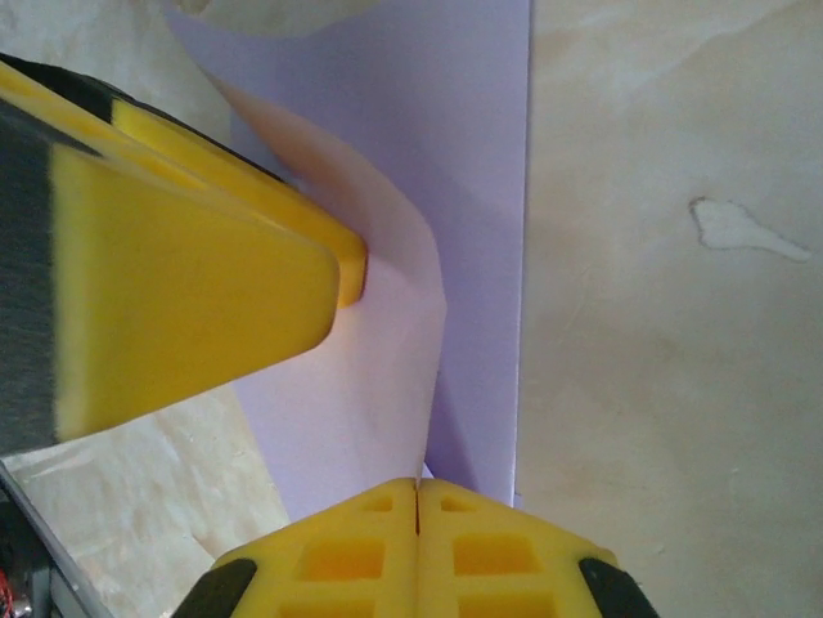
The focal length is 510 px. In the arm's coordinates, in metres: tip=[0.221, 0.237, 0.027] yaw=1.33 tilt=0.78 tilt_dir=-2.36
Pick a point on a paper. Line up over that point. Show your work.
Paper: pixel (476, 193)
Spot straight below the gripper: (468, 476)
Offset right in the picture ≈ 0.002 m
Offset up in the picture ≈ 0.058 m
Picture right, in the arm's axes = (cos(yaw), sin(yaw)) = (cos(1.33), sin(1.33)) = (0.238, 0.971)
Picture up, in the arm's axes = (-sin(yaw), cos(yaw)) = (-0.971, 0.238)
Move = offset right × picture right + offset up × picture up = 0.002 × (0.238, 0.971) + 0.058 × (-0.971, 0.238) = (-0.056, 0.016) m
Target = tip + move = (0.221, 0.237) + (-0.056, 0.016) = (0.165, 0.253) m
Distance to move = √((-0.056)² + 0.016²) = 0.058 m
Already lined up (within 0.02 m)? 0.058 ≥ 0.02, so no
